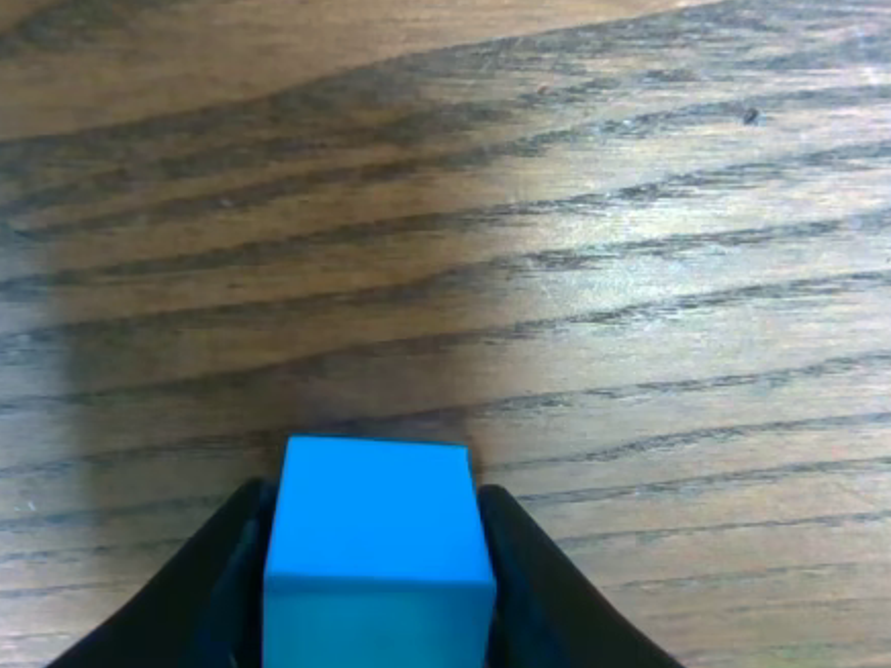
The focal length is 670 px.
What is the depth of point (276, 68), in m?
0.076
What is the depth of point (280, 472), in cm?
9.7
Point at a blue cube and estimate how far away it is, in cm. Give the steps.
Location: (381, 583)
Endpoints: (268, 555), (487, 555)
Apparent size = 487 - 268 = 219 px
True size ≈ 2.5 cm
Depth = focal length * true size / apparent size = 670 * 2.5 / 219 = 7.6 cm
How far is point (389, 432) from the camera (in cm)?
9.5
